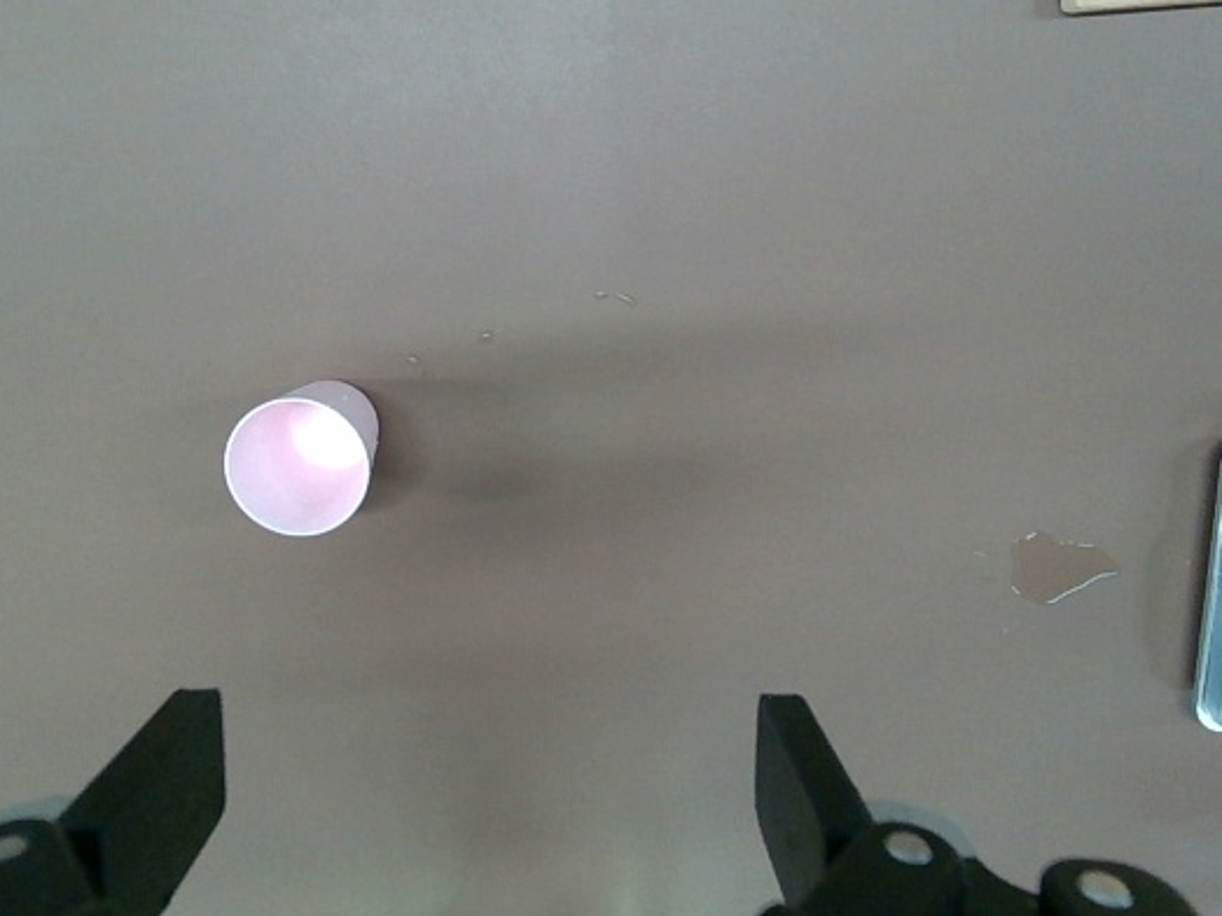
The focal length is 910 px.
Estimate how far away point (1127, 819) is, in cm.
62.5
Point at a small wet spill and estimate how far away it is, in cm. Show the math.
Location: (1050, 571)
Edge pixels: (1012, 568), (1118, 568)
Size in pixels = 1118 - 1012 = 106 px
Real size: about 6.9 cm
Distance = focal length * real size / size in pixels = 910 * 6.9 / 106 = 59.2 cm
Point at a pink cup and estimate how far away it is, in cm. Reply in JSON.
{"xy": [297, 461], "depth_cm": 54.5}
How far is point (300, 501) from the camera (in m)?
0.51
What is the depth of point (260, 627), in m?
0.59
